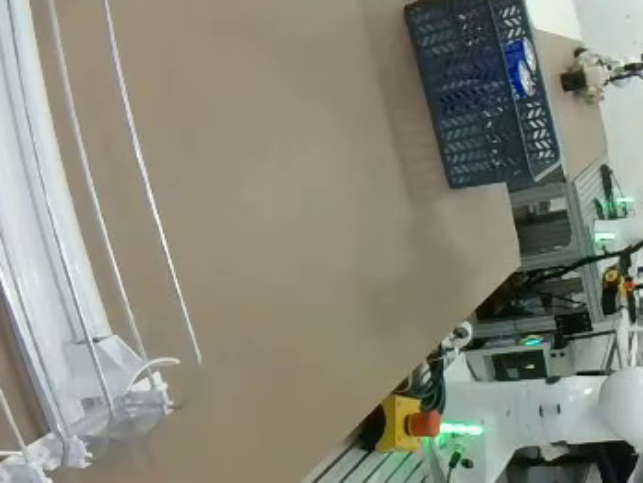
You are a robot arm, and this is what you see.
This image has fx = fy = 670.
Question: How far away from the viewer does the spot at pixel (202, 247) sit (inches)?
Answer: ~20.4 in

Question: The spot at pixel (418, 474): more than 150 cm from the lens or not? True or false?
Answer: false

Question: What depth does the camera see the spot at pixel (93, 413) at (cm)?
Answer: ~39.5 cm

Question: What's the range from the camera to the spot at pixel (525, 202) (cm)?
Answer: ~271.7 cm

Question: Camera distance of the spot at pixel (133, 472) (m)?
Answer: ~0.421 m

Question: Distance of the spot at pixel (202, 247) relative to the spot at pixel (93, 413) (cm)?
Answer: ~16.8 cm

